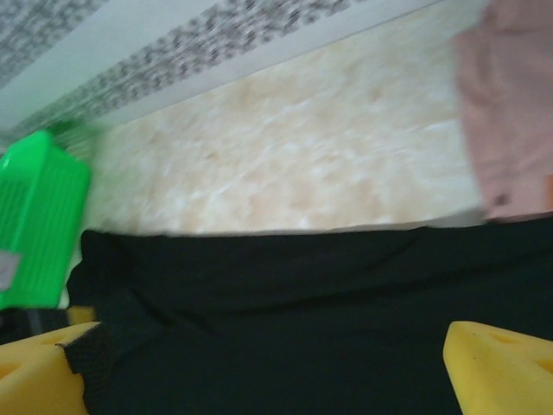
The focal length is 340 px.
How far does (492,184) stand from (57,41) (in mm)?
523

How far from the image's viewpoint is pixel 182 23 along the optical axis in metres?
0.385

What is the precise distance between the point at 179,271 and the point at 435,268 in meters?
0.299

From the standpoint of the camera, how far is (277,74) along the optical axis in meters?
0.423

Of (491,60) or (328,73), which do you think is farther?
(328,73)

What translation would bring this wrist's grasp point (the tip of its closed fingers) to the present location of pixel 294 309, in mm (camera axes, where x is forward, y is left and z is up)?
(226, -16, -57)

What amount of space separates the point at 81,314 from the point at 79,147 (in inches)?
19.20

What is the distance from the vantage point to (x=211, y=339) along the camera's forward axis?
14.42 inches

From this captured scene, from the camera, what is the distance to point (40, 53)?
46.3 cm

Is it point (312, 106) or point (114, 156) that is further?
point (114, 156)

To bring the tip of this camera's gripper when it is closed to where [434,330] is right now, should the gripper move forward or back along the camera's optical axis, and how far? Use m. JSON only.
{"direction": "forward", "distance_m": 0.153}

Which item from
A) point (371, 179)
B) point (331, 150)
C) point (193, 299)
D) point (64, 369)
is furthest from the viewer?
point (193, 299)

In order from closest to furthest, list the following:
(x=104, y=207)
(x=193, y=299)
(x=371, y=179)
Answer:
(x=371, y=179) → (x=193, y=299) → (x=104, y=207)

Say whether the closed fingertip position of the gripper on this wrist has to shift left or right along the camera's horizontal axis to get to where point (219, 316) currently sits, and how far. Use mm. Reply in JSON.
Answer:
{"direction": "left", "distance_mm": 62}

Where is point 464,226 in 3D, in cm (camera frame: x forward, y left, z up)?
(25.7, -14.3, -1.2)

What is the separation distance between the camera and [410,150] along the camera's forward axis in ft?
0.977

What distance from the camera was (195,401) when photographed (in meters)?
0.355

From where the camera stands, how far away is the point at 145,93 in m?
0.533

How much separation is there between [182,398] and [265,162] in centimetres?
27.7

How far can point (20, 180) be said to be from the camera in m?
0.735

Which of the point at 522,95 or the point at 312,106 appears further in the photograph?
the point at 312,106

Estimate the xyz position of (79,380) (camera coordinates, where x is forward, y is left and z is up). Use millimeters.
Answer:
(81, 47, -41)

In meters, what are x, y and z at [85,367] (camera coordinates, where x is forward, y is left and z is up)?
(0.083, 0.047, -0.038)

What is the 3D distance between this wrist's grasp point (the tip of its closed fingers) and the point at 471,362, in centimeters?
4.8

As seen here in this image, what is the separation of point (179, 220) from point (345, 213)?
244 mm

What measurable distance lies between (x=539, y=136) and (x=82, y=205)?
2.264 ft

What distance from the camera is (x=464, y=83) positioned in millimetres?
273
